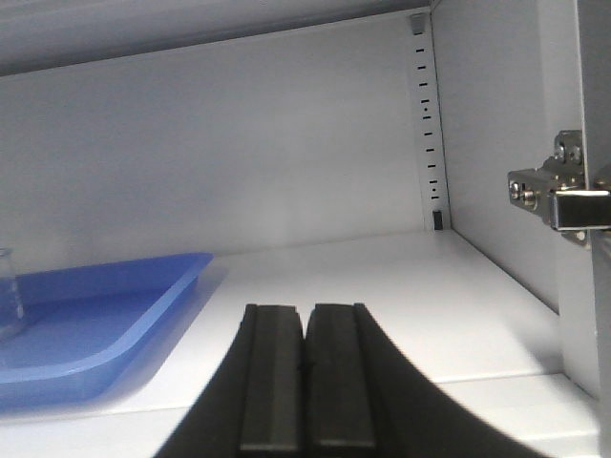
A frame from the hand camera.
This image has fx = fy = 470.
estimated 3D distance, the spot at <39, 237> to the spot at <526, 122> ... 594 mm
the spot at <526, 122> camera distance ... 332 mm
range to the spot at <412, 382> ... 80 mm
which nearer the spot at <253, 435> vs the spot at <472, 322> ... The spot at <253, 435>
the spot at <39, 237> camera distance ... 630 mm
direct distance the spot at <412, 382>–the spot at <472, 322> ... 275 mm
